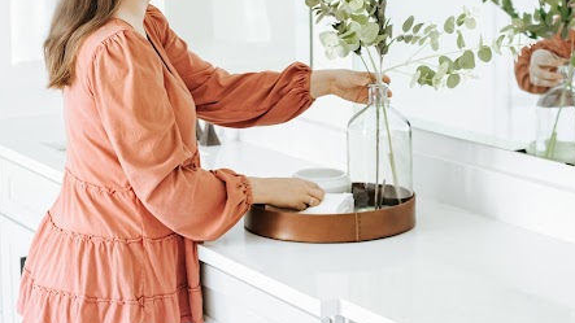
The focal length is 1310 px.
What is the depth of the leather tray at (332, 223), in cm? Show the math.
Endpoints: (245, 228), (415, 217)
Actual span ≈ 30.8 cm
Span in the image = √((415 - 245)² + (228 - 217)²) = 170 px
Distance = focal length · actual span / span in the image = 1310 · 30.8 / 170 = 237.3 cm
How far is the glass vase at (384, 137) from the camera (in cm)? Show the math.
Endpoints: (378, 81), (382, 208)
Actual span ≈ 24.3 cm
Span in the image = √((382 - 378)² + (208 - 81)²) = 127 px
Distance = focal length · actual span / span in the image = 1310 · 24.3 / 127 = 250.7 cm
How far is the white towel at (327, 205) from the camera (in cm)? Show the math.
Endpoints: (300, 212), (353, 209)
Actual span ≈ 9.9 cm
Span in the image = √((353 - 300)² + (212 - 209)²) = 53 px
Distance = focal length · actual span / span in the image = 1310 · 9.9 / 53 = 244.7 cm
